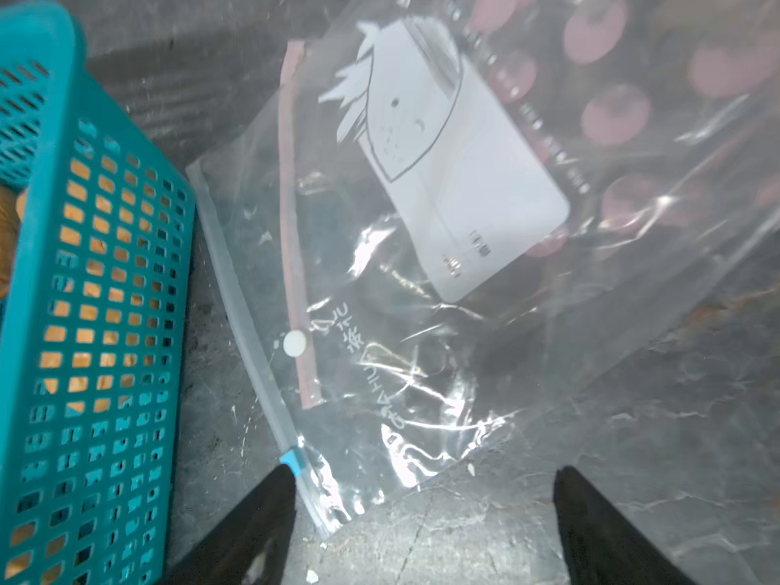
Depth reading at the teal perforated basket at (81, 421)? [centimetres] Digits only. 15.5
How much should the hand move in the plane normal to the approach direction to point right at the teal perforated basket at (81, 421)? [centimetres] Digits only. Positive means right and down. [-16.6, 3.2]
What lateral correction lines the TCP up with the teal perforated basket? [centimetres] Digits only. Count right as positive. -16.6
